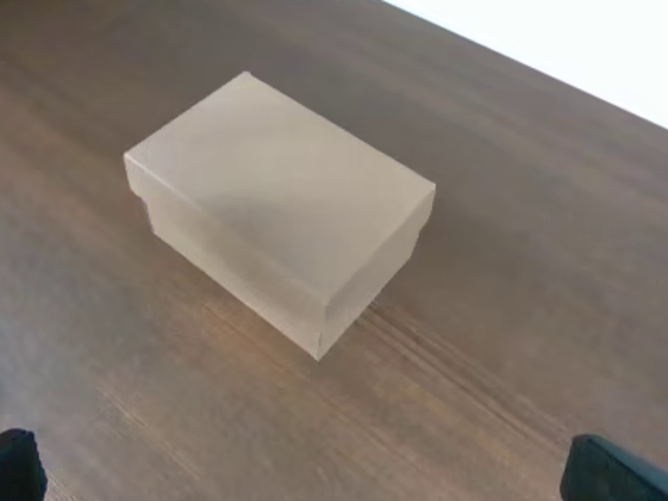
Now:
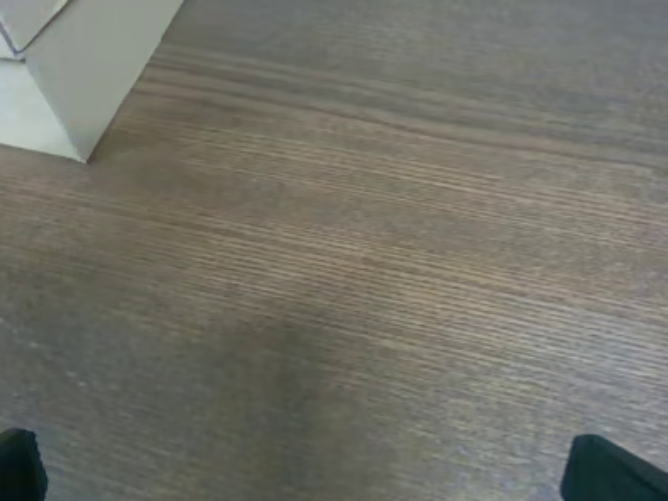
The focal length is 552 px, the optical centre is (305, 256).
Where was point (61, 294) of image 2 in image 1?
[287, 440]
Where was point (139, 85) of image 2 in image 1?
[359, 320]
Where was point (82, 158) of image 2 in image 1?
[317, 358]
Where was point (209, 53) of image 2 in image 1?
[405, 313]
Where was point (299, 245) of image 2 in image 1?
[417, 467]
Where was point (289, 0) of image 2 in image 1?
[463, 293]
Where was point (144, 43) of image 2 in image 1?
[371, 296]
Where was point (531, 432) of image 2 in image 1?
out of view
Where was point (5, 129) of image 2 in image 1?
[284, 327]
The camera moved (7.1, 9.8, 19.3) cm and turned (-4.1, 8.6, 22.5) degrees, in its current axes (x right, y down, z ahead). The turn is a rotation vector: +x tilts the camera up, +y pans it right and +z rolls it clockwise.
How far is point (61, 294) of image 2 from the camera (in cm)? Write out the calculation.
In image 1: (287, 440)
Lens distortion: small
Without the rotation = (287, 440) rotated by (4.1, -8.6, -22.5) degrees = (270, 408)
Shift in x = 270 − 61 = 209 px
Pixels from centre = 270 − 305 = -35 px
Depth = (focal length × move right − pixels from centre × move ahead) ÷ shift = (552 × 7.1 − (-35) × 19.3) ÷ 209 = (3919.2 − (-675.5)) ÷ 209 = 4594.7 ÷ 209 = 22.0 cm
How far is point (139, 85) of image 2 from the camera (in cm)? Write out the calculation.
In image 1: (359, 320)
Lens distortion: small
Without the rotation = (359, 320) rotated by (4.1, -8.6, -22.5) degrees = (290, 272)
Shift in y = 272 − 85 = 187 px
Pixels from centre = 272 − 256 = 16 px
Depth = (focal length × move down − pixels from centre × move ahead) ÷ shift = (552 × 9.8 − 16 × 19.3) ÷ 187 = (5409.6 − 308.8) ÷ 187 = 5100.8 ÷ 187 = 27.3 cm
